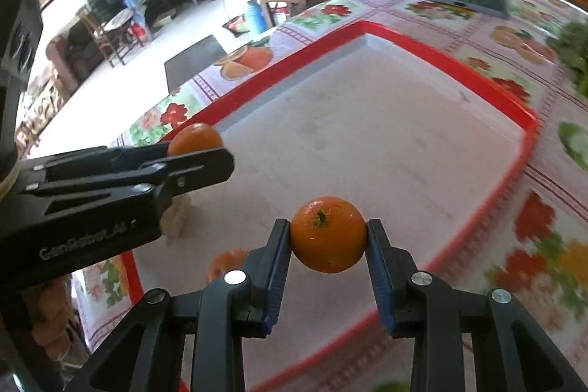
**50 mm of clearance, enough for the small orange near [327, 230]? Answer yes or no.**
Yes

**Could you check which is nearer to the camera, the tray or the small orange near [327, 230]?**
The small orange

**Length of the straight line joining the tray near [371, 118] and the small orange near [327, 230]? (Unit: millimetres)**
128 mm

